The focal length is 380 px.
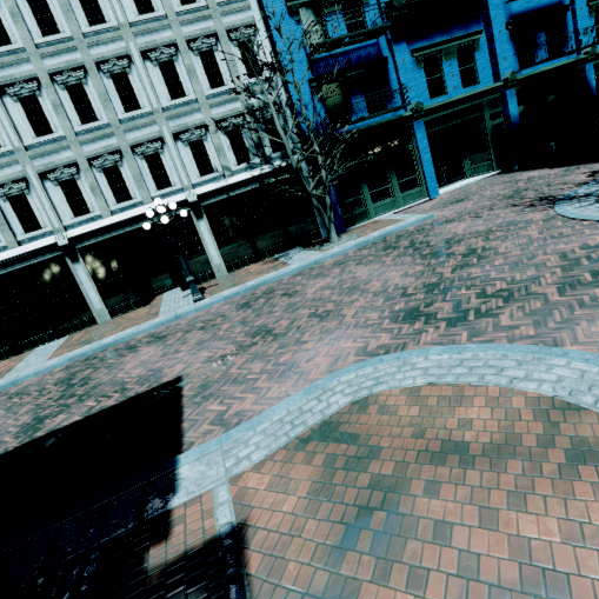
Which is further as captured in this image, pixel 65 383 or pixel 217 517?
pixel 65 383

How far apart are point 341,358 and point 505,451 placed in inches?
119

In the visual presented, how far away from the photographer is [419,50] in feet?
52.7

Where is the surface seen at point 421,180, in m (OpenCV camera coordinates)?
(5.68, -5.56, 17.43)

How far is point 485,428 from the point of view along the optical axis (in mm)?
3938

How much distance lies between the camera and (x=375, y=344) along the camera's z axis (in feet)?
21.0

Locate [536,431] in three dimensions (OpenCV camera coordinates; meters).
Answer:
(2.26, 1.25, 3.71)

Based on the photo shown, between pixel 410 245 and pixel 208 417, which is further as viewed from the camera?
pixel 410 245

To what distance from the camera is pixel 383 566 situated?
2894 millimetres

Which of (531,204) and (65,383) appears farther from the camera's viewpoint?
(531,204)

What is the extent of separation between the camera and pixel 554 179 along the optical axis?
44.9ft

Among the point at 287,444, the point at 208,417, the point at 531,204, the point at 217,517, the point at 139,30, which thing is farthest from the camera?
the point at 139,30

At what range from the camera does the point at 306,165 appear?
53.3ft

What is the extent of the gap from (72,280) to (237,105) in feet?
31.2

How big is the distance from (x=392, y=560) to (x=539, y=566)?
96 cm

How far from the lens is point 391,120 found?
1603cm

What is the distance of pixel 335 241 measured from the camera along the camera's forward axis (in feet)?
48.9

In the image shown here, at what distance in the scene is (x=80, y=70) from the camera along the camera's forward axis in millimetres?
13124

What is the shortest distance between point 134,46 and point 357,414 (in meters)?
15.3

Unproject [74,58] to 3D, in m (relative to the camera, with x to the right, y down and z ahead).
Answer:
(-8.02, -8.61, 12.89)

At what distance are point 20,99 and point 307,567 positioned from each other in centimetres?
1664

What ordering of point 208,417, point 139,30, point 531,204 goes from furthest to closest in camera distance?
1. point 139,30
2. point 531,204
3. point 208,417

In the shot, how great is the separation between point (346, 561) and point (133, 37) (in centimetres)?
1676
